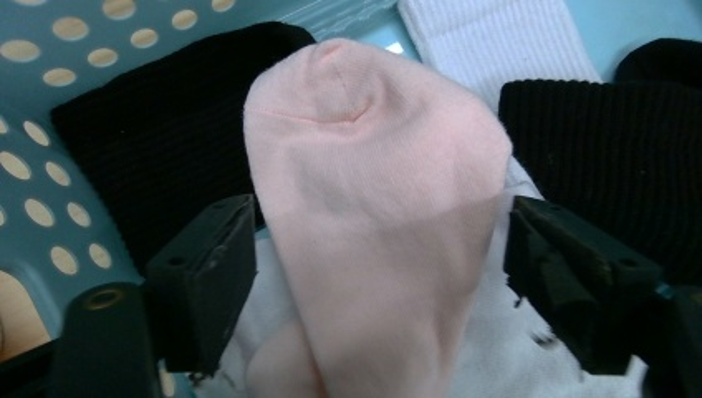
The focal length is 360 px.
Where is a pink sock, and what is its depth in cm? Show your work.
Location: (378, 146)
Edge pixels: (260, 201), (486, 251)
Size in pixels = √((486 - 260)² + (251 - 201)²) = 231 px
Actual size ≈ 6.3 cm
Depth = focal length × actual size / size in pixels = 360 × 6.3 / 231 = 9.8 cm
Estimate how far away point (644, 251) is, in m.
0.115
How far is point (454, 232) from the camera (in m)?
0.103
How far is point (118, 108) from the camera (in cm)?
12.9
